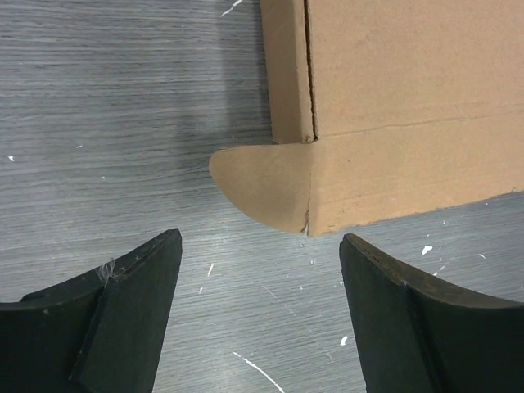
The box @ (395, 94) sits 3.9 inches from the gripper's fingertips.
